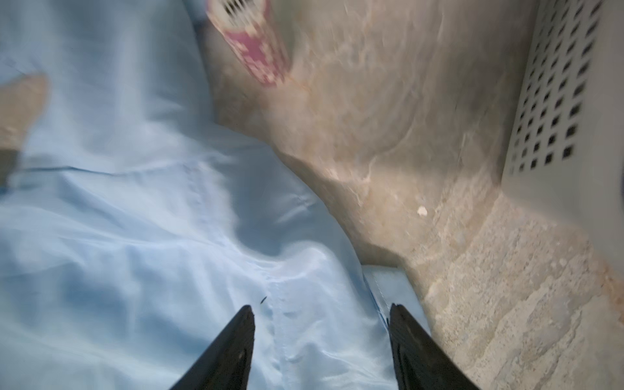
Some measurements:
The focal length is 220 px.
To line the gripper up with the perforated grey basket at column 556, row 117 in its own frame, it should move 142 mm to the right and 66 mm up.
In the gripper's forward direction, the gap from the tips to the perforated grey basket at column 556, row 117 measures 71 mm.
